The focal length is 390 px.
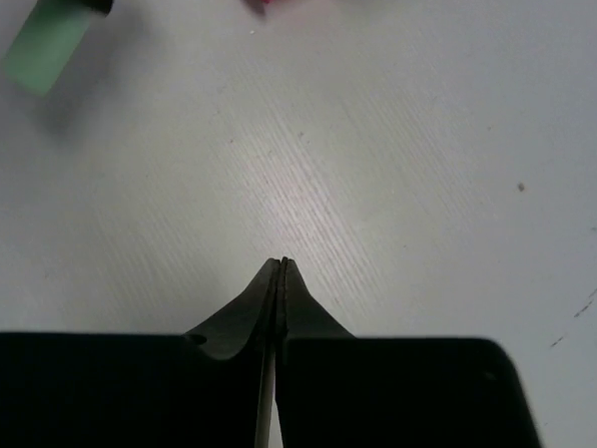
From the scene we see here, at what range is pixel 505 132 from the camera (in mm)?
326

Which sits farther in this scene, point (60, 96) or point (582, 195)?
point (582, 195)

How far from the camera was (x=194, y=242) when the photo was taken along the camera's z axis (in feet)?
0.923

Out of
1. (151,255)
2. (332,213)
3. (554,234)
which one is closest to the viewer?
(151,255)

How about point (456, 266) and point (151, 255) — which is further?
point (456, 266)

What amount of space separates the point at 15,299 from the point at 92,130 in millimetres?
127

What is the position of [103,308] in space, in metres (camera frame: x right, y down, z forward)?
(-0.134, 0.058, 0.268)

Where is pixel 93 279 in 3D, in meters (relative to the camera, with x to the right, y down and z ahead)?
(-0.142, 0.038, 0.269)

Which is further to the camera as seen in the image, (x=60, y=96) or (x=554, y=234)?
(x=554, y=234)

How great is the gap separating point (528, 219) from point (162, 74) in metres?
0.311

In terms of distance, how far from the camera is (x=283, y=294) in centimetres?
10.7

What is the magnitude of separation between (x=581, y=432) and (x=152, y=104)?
1.360ft

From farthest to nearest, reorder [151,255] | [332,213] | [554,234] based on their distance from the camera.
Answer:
[554,234], [332,213], [151,255]

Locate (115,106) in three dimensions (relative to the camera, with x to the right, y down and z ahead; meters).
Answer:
(-0.134, -0.086, 0.285)

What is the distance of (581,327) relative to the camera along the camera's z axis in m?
0.314

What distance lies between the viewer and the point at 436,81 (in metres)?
0.323

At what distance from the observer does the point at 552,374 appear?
306 mm

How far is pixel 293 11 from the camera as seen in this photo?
31.4cm

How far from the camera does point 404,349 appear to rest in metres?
0.033

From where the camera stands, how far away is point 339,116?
1.009 feet

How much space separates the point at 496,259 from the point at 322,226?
0.143 meters

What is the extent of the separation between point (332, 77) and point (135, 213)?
0.598ft

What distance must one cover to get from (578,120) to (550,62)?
2.22 inches
